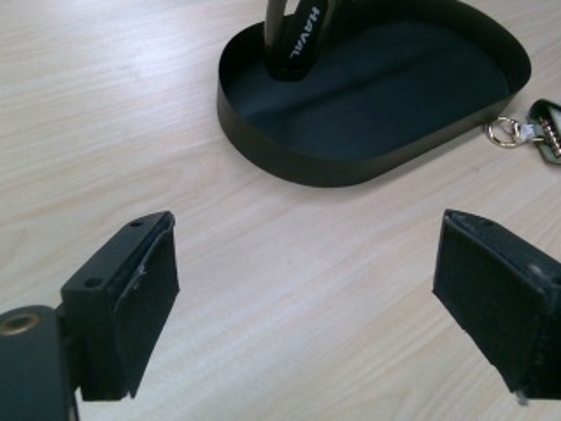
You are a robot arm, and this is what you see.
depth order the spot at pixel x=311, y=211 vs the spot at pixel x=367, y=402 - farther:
spot at pixel x=311, y=211
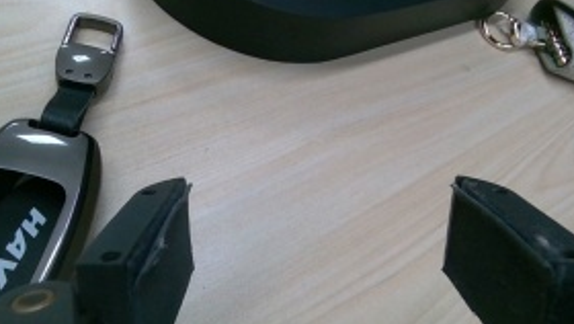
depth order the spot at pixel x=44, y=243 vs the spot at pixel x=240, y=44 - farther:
spot at pixel x=240, y=44
